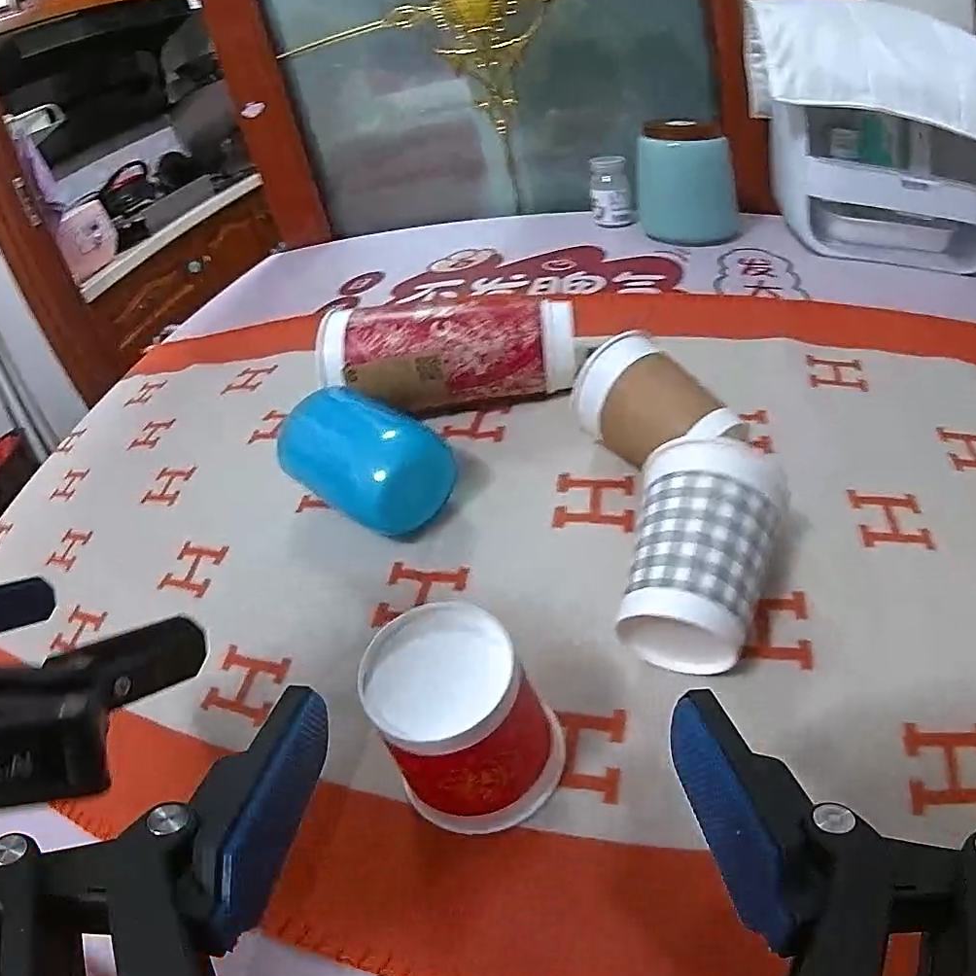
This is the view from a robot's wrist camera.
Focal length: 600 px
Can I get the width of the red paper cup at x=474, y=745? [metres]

That'd be about 0.053 m.

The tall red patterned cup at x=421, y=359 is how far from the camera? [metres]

Somewhere near 0.380 m.

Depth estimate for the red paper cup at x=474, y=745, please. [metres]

Depth: 0.187 m.

